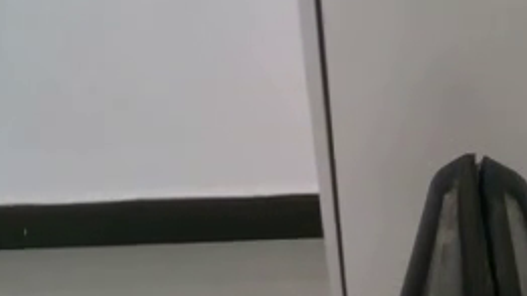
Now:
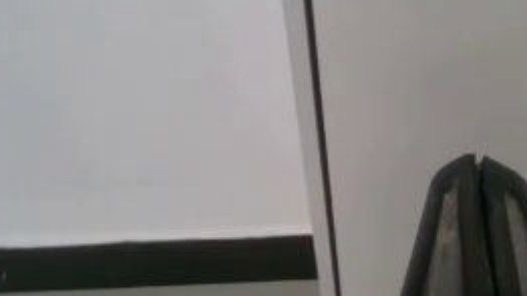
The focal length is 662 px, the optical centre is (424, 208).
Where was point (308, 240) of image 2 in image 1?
[315, 200]
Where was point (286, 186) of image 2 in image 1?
[294, 150]
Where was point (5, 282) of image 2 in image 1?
[26, 239]
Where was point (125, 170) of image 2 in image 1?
[142, 129]
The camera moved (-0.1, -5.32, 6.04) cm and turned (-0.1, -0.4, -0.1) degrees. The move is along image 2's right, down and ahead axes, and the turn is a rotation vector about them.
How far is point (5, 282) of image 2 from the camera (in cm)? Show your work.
In image 1: (26, 239)
Lens distortion: small
Corrected for the turn = (26, 239) rotated by (0.1, 0.4, 0.1) degrees = (32, 237)
Disparity in y = 237 - 282 = -45 px
Pixels from centre = 237 - 208 = 29 px
Depth = (focal length * move down - pixels from centre * move ahead) / disparity = (662 * (-5.32) - 29 * 6.04) / (-45) = (-3521.84 - 175.16) / (-45) = -3697 / (-45) = 82.2 cm
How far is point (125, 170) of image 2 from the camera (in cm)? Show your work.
In image 1: (142, 129)
Lens distortion: small
Corrected for the turn = (142, 129) rotated by (0.1, 0.4, 0.1) degrees = (148, 128)
Disparity in y = 128 - 170 = -42 px
Pixels from centre = 128 - 208 = -80 px
Depth = (focal length * move down - pixels from centre * move ahead) / disparity = (662 * (-5.32) - (-80) * 6.04) / (-42) = (-3521.84 - (-483.2)) / (-42) = -3038.64 / (-42) = 72.3 cm
